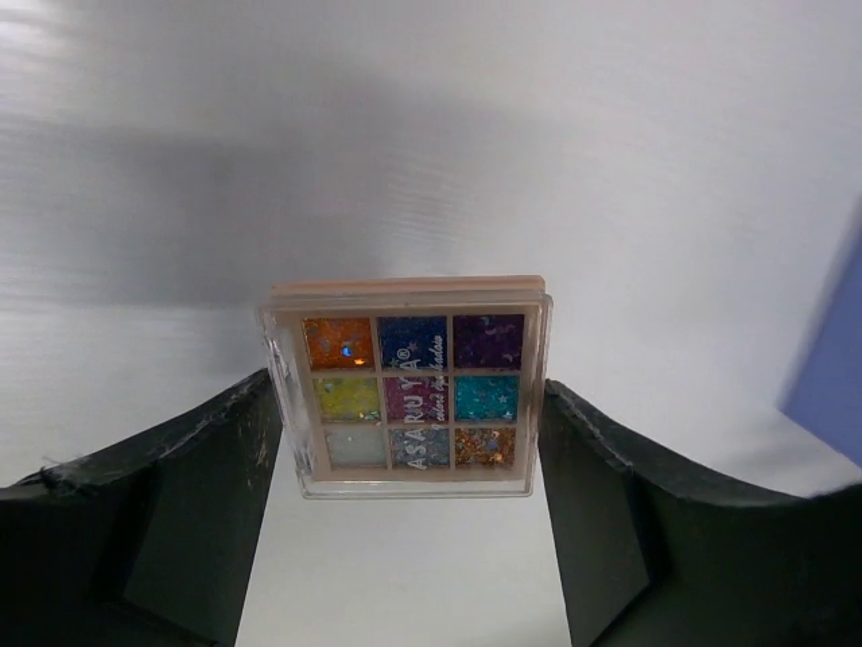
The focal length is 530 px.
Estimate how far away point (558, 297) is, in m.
0.224
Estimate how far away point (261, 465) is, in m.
0.127
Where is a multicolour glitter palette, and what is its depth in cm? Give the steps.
Location: (408, 380)
Opposite edges: (276, 389), (541, 385)
Span in the image = √((541 - 276)² + (389 - 385)²) = 265 px
Actual span ≈ 6.9 cm
Distance = focal length × actual span / span in the image = 530 × 6.9 / 265 = 13.8 cm
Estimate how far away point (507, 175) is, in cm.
18.2
